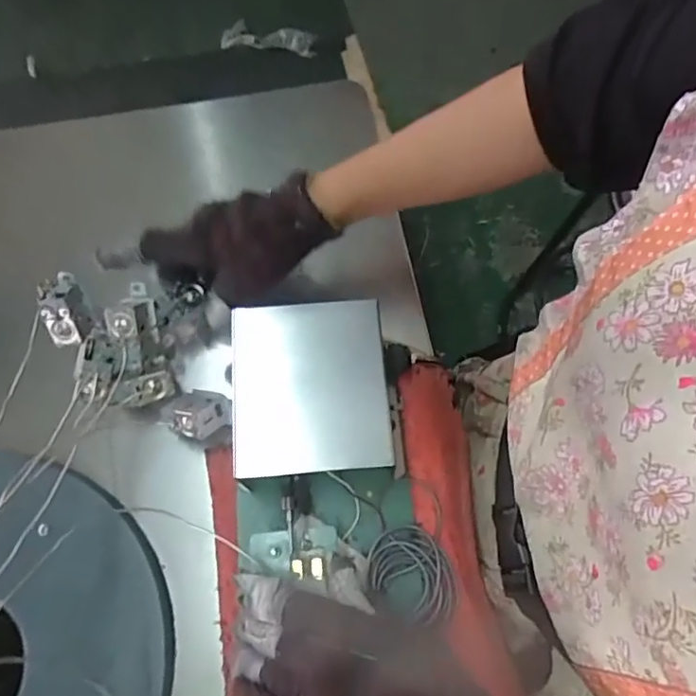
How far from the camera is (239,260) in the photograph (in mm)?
398

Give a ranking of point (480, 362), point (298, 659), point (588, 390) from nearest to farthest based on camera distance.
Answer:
point (588, 390) → point (298, 659) → point (480, 362)

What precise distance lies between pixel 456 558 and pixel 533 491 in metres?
0.132

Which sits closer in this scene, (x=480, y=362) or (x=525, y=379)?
(x=525, y=379)

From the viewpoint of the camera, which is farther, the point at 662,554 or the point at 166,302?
the point at 166,302

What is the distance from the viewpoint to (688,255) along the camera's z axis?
0.227 meters

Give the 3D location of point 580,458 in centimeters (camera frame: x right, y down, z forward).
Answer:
(11.8, 5.6, 28.3)

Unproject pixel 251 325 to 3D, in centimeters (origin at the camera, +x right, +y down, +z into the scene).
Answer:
(-7.0, -1.6, 40.5)

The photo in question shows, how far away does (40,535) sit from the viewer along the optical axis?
43.9 centimetres

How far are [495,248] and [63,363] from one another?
1.223 metres

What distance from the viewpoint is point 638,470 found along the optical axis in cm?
23.3

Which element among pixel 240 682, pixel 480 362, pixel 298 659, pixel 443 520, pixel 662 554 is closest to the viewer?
pixel 662 554

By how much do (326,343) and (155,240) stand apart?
0.493 ft

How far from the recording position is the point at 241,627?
0.368m

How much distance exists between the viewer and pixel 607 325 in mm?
253

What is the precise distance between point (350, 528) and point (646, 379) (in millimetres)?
272

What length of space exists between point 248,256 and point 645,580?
0.301 meters

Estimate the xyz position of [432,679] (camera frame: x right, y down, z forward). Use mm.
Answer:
(45, 176, 295)

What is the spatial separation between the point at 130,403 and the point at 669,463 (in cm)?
37.6

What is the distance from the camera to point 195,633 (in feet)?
1.452

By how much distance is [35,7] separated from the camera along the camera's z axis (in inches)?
37.09

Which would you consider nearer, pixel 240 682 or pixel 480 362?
pixel 240 682

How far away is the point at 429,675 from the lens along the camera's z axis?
0.971 ft
